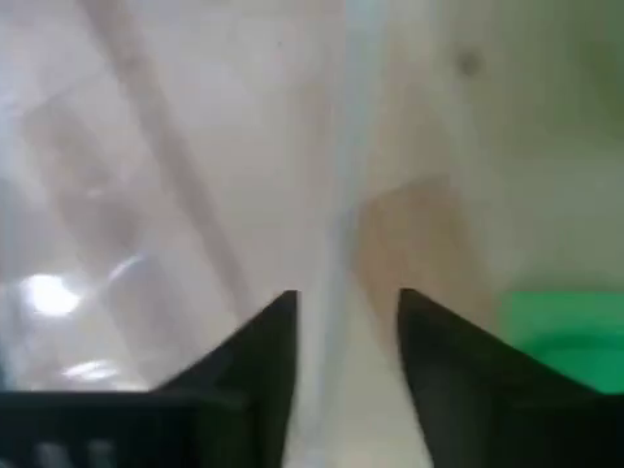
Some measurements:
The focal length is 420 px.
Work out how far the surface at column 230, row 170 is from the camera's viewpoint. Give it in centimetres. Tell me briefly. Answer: Somewhere near 14.0 cm.
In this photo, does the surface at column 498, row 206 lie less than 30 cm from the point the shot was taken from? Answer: yes
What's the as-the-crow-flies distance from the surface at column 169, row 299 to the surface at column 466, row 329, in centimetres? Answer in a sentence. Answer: I'd say 10.8 cm.
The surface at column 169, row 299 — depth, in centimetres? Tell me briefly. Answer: Roughly 15.1 cm from the viewpoint.
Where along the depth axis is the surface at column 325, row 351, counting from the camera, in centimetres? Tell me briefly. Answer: 14.5 cm, roughly.
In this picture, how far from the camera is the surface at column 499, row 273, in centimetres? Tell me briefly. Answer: Maybe 13.4 cm.
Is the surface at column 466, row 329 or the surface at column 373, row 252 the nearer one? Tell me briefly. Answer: The surface at column 466, row 329, it seems.
